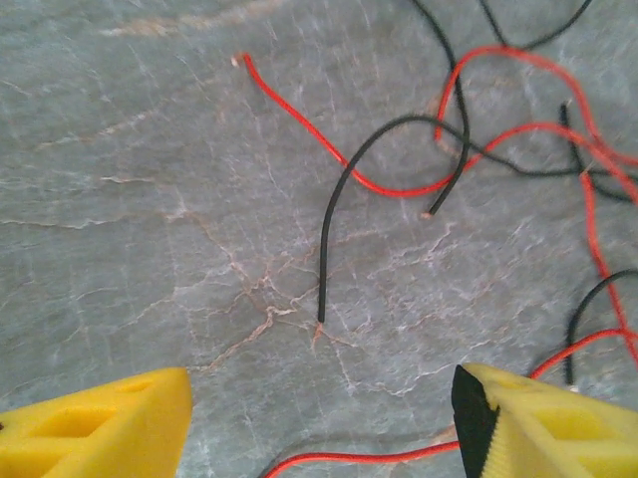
> At what distance from the camera does the spot at pixel (223, 139) appear? (in mm) No need to be exact. Write numbers in words.
Two hundred one millimetres.
> What's the z-distance of the spot at pixel (619, 358) from the camera? (in mm) No need to be exact. Write numbers in words.
Two hundred eighteen millimetres.
> Give me the direct distance from the spot at pixel (188, 446) to the spot at pixel (582, 169). (in mm) No need to be exact. Write numbers in words.
Two hundred sixty-four millimetres.
> What's the 3D distance the spot at pixel (223, 139) to the spot at pixel (598, 366)? (in mm) No need to be exact. Write numbers in words.
Two hundred thirty-eight millimetres.
> Give me the depth of the spot at pixel (582, 169). (in mm) No need to be exact. Write numbers in words.
Two hundred thirty-five millimetres.
